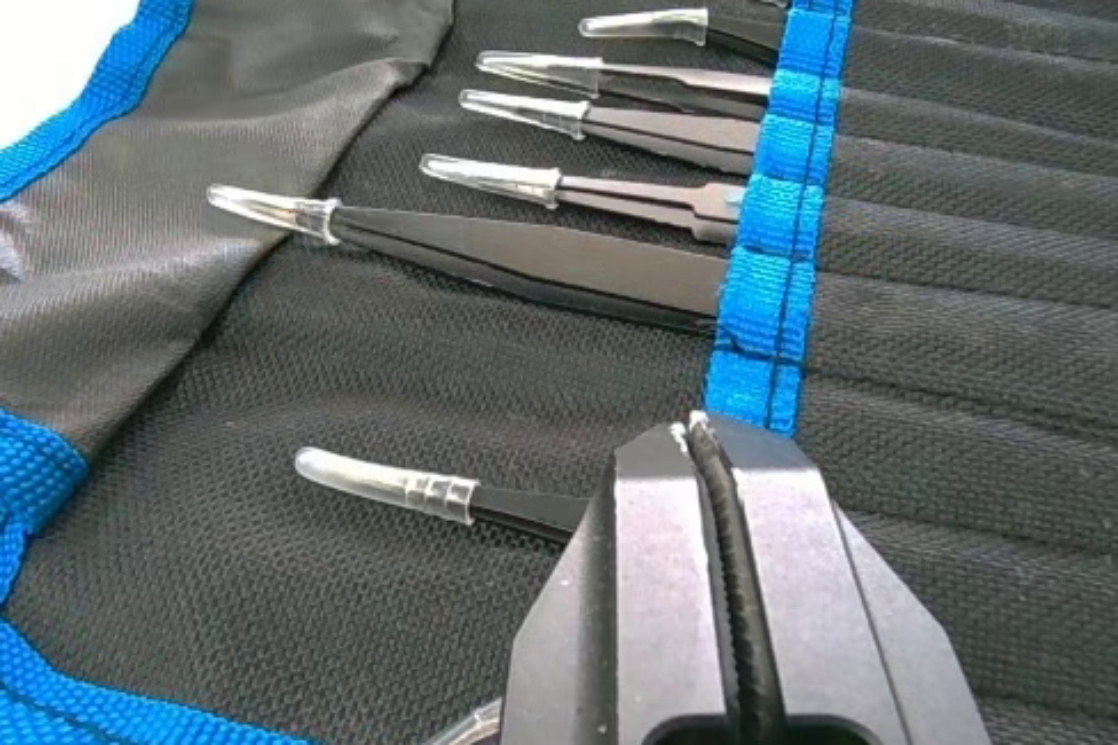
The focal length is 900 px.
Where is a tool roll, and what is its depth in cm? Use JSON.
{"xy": [1029, 289], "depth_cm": 14.1}
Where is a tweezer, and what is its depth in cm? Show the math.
Position in the image: (704, 209)
Edge pixels: (477, 189), (739, 215)
Apparent size = √((739 - 477)² + (215 - 189)²) = 263 px
Real size ≈ 4.8 cm
Depth = focal length × real size / apparent size = 900 × 4.8 / 263 = 16.4 cm
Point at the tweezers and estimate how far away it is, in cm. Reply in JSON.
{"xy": [601, 276], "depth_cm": 13.9}
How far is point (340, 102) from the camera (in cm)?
18.1
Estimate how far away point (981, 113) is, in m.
0.186
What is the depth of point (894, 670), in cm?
6.1
